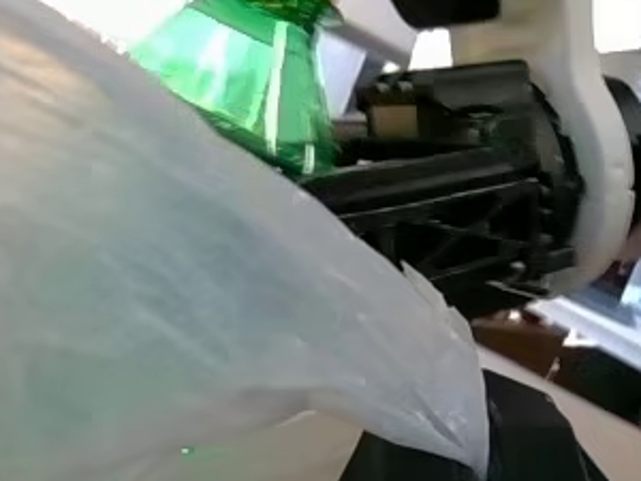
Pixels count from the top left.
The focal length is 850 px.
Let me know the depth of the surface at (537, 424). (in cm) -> about 7.4 centimetres
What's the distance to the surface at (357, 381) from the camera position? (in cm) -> about 7.6 centimetres
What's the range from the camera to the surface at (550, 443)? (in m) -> about 0.072 metres
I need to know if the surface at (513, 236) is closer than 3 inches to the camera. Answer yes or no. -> no
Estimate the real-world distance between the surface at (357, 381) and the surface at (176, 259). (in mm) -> about 20 millimetres
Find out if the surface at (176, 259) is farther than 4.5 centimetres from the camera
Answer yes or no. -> yes
